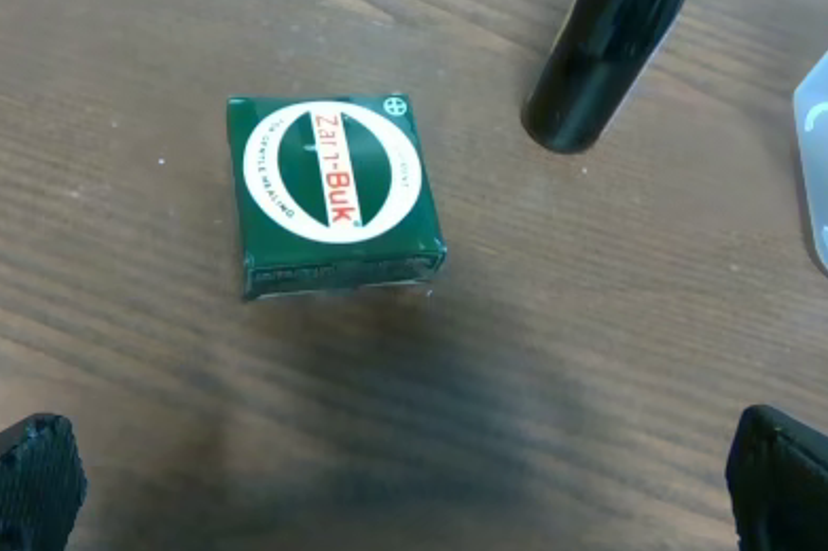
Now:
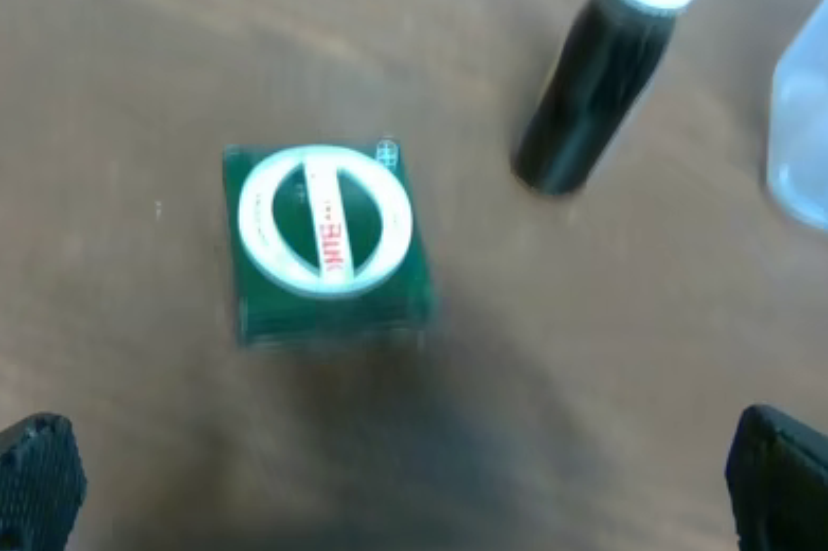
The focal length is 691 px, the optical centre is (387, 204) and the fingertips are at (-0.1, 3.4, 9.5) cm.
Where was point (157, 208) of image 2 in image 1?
[160, 160]
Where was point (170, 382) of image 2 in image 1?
[173, 334]
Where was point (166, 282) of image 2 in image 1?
[168, 235]
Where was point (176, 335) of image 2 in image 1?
[179, 288]
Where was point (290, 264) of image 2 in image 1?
[296, 213]
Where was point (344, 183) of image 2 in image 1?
[351, 132]
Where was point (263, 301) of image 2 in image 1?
[268, 253]
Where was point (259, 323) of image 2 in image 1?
[263, 274]
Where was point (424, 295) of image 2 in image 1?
[433, 248]
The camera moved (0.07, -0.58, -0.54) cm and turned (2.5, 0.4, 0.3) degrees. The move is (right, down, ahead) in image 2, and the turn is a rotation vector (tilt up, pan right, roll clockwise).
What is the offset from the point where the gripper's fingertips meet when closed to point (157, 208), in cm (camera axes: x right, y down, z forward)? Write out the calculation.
Same point in image 1: (160, 160)
Lens distortion: small
Without the rotation = (160, 160) rotated by (-2.5, -0.4, -0.3) degrees = (155, 191)
Shift in y = 191 - 208 = -17 px
Pixels from centre = 191 - 204 = -13 px
Depth = (focal length · move down - pixels from centre · move ahead) / shift = (691 · (-0.58) - (-13) · (-0.54)) / (-17) = (-400.78 - 7.02) / (-17) = -407.8 / (-17) = 24.0 cm
Right of the camera = (x - centre x) · depth / focal length = (157 - 387) · 24.0 / 691 = -8.0 cm
Down from the camera = (y - centre y) · depth / focal length = (208 - 204) · 24.0 / 691 = 0.1 cm
Offset = (right, down, depth) - fingertips = (-8.0, 0.1, 24.0) - (-0.1, 3.4, 9.5) = (-7.9, -3.3, 14.5) cm
Between the fingers? no
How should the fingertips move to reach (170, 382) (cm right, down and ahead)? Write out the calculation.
Same point in image 1: (173, 334)
Lens distortion: small
Without the rotation = (173, 334) rotated by (-2.5, -0.4, -0.3) degrees = (166, 367)
Shift in y = 367 - 382 = -15 px
Pixels from centre = 367 - 204 = 163 px
Depth = (focal length · move down - pixels from centre · move ahead) / shift = (691 · (-0.58) - 163 · (-0.54)) / (-15) = (-400.78 - (-88.02)) / (-15) = -312.76 / (-15) = 20.9 cm
Right of the camera = (x - centre x) · depth / focal length = (170 - 387) · 20.9 / 691 = -6.6 cm
Down from the camera = (y - centre y) · depth / focal length = (382 - 204) · 20.9 / 691 = 5.4 cm
Offset = (right, down, depth) - fingertips = (-6.6, 5.4, 20.9) - (-0.1, 3.4, 9.5) = (-6.5, 2.0, 11.4) cm
Between the fingers? no
